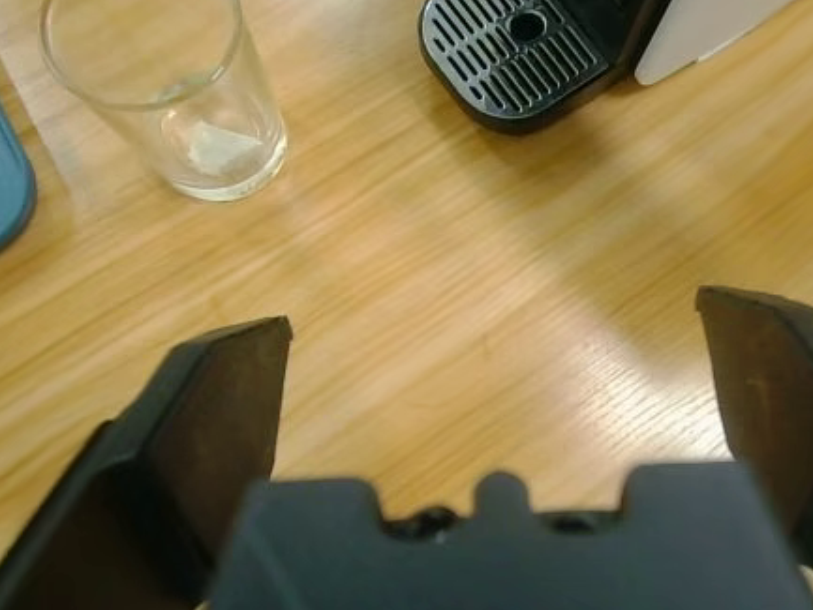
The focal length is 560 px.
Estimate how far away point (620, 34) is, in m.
0.27
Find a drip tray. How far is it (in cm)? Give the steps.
Pixel: (504, 44)
Opposite edges: (449, 90), (557, 2)
Size in the image = √((557 − 449)² + (90 − 2)²) = 139 px
Actual size ≈ 7.4 cm
Depth = focal length × actual size ÷ size in the image = 560 × 7.4 ÷ 139 = 29.8 cm
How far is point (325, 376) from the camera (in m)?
0.27
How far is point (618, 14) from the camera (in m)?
0.26
